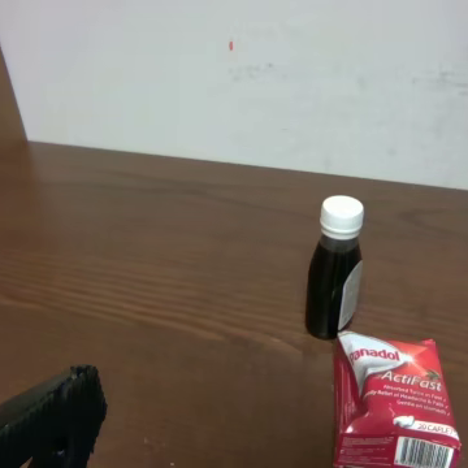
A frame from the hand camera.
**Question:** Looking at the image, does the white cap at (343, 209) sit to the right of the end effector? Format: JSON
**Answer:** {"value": true}

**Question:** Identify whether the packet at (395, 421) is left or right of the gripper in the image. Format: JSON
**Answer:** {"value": "right"}

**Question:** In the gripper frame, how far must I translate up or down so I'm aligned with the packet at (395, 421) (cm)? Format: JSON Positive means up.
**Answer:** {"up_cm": -12.7}

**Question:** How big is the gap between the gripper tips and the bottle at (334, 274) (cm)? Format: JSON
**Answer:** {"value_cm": 21.8}

